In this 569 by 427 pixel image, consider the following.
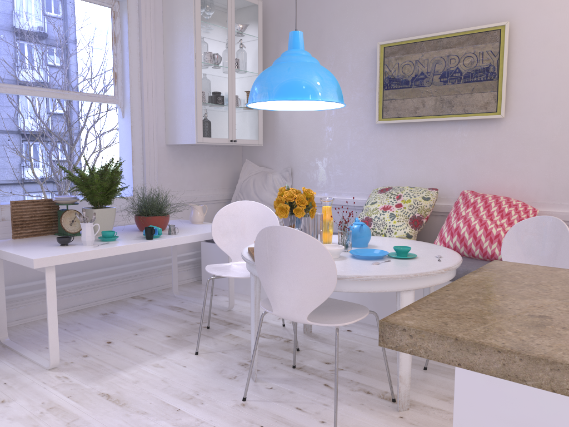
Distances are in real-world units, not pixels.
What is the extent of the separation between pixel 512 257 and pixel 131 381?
6.70ft

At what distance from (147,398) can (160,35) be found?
2998 mm

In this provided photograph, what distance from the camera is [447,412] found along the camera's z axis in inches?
86.0

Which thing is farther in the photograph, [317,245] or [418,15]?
[418,15]

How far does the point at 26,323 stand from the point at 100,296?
1.95 ft

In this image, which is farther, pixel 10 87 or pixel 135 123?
pixel 135 123

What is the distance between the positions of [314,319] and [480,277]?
1.09m

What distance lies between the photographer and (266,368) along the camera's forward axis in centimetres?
264

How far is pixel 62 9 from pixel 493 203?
132 inches

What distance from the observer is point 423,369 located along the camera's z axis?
104 inches

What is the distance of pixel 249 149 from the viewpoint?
16.1 ft

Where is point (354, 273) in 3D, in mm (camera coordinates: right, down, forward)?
(296, 256, 2095)

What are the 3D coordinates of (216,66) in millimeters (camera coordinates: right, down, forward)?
(-567, -1224, 4104)

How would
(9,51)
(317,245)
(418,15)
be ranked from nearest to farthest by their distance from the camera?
(317,245) → (9,51) → (418,15)

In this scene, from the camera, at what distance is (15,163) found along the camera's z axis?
6461 mm

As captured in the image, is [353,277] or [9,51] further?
[9,51]

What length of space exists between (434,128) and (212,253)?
209cm

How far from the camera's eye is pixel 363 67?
404 centimetres

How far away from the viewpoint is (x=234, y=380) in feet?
8.19

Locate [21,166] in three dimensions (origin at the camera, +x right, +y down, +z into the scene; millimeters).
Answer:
(-3483, -622, 6524)

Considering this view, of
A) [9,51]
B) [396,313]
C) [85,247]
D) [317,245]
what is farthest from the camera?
[9,51]

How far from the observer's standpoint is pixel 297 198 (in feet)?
8.38

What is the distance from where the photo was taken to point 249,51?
4397 mm
